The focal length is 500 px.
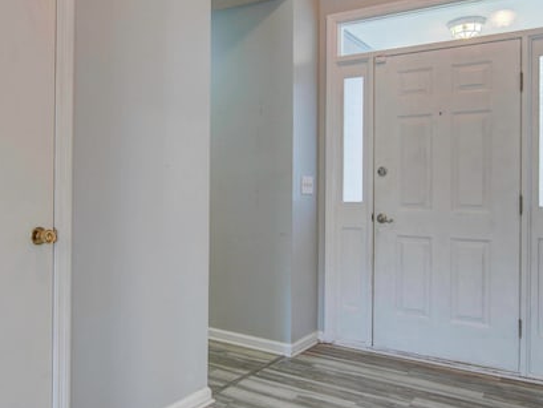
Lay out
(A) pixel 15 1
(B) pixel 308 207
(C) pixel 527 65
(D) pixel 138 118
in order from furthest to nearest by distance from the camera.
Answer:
(B) pixel 308 207
(C) pixel 527 65
(D) pixel 138 118
(A) pixel 15 1

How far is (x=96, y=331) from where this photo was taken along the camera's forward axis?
2029 millimetres

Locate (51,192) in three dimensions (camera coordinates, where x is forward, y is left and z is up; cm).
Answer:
(182, 82, 4)

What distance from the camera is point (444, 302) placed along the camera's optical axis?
3.38 metres

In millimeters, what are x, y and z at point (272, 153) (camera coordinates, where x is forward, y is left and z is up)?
(3540, -7, 360)

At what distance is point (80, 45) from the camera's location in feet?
6.28

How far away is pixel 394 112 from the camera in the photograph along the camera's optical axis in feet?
11.5

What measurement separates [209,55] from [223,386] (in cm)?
190

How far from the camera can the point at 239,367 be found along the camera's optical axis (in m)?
3.26

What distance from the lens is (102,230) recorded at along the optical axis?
6.73ft

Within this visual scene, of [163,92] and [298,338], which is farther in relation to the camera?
[298,338]

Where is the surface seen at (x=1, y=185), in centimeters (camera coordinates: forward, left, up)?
(165, 92, 6)

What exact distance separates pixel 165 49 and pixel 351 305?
7.53ft

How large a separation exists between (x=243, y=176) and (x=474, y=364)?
200cm

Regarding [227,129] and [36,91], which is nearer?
[36,91]

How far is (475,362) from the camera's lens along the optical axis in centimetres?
330

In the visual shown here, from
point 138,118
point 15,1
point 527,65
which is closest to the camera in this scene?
point 15,1

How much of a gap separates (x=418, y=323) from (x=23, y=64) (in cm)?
290

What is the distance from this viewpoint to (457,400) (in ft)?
9.19

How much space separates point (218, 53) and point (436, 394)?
275 centimetres

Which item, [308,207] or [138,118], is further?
[308,207]

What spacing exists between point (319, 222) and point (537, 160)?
149 centimetres

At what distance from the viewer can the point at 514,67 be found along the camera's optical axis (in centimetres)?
313
